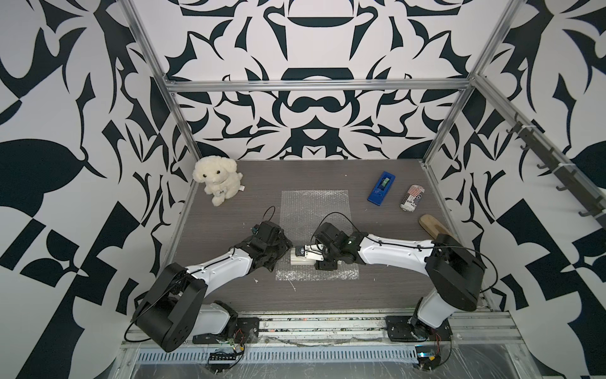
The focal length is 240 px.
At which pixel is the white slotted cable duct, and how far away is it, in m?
(156, 355), 0.717 m
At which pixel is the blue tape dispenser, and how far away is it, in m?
(381, 188), 1.055 m
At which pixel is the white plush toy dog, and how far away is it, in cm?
(220, 175), 94.5 cm
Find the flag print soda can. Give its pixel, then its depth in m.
(410, 201), 1.029 m
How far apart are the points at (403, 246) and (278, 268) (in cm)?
49.0
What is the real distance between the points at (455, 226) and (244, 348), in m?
0.956
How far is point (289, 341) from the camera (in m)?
0.744
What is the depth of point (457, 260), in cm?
50.5
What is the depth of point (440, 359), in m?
0.715
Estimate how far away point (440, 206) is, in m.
1.079
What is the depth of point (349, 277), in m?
0.860
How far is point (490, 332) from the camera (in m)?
0.758
